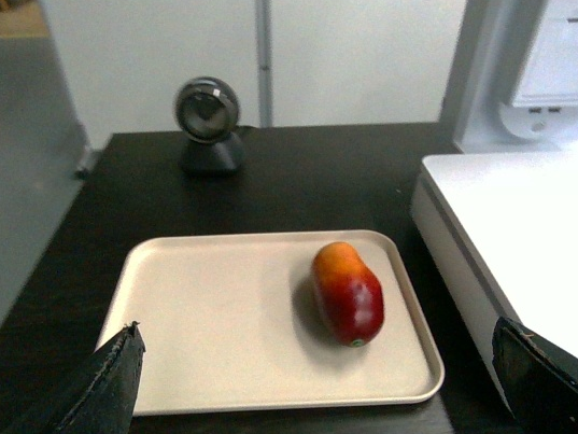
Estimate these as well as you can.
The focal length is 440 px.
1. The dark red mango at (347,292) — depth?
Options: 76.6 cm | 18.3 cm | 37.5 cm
37.5 cm
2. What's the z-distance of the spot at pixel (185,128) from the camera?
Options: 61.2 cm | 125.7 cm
61.2 cm
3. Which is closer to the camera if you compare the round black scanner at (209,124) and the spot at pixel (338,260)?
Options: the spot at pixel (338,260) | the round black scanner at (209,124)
the spot at pixel (338,260)
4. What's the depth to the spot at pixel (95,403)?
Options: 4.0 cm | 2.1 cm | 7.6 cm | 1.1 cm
7.6 cm
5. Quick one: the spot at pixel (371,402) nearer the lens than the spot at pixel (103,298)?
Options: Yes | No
Yes
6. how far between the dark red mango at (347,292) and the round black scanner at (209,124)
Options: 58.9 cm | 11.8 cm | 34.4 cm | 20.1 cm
34.4 cm
